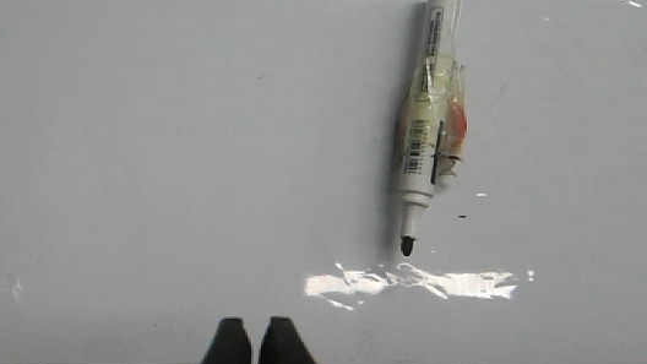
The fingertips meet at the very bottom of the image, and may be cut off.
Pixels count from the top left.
* **jaw tips to the marker forward along the tool axis:** 5.6 in
* **wrist-cam end effector alignment to the marker:** 2.9 in right, then 0.4 in up
